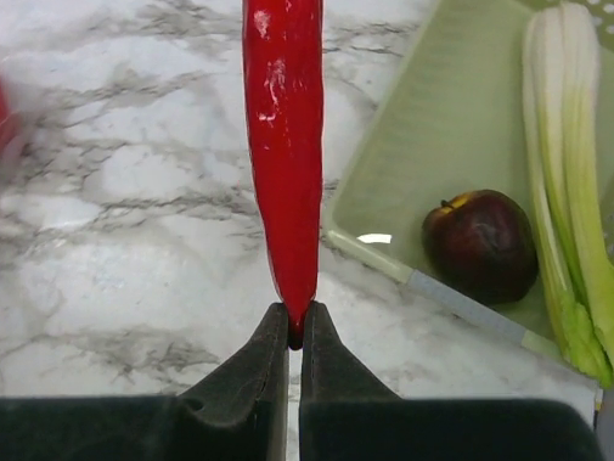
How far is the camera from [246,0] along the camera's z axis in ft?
0.557

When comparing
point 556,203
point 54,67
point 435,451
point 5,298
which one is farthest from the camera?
point 54,67

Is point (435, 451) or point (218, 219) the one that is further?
point (218, 219)

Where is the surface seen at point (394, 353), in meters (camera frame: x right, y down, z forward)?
(0.067, 0.094, 0.360)

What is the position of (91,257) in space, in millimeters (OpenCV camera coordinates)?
(-161, 20, 361)

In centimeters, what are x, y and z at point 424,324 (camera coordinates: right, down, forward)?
(9.2, 7.3, 36.6)

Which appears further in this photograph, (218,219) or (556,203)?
(218,219)

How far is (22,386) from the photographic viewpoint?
0.341 meters

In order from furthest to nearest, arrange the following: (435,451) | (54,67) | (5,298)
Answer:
(54,67) > (5,298) > (435,451)

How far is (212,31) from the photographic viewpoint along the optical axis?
15.72 inches

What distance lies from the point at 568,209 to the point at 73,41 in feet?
1.297

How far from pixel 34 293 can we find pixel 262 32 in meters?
0.289

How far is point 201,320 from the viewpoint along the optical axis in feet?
1.171

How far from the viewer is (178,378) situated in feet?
1.143

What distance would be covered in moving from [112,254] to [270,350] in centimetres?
29.5

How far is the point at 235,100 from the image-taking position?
39.0 centimetres

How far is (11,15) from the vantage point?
1.285 ft

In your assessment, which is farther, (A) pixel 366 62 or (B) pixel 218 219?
(A) pixel 366 62

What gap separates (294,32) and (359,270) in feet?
0.765

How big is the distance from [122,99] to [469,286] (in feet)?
0.986

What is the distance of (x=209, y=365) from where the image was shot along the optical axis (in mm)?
351

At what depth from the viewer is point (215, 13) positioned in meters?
0.402

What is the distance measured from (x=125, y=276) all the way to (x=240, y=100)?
0.164 metres
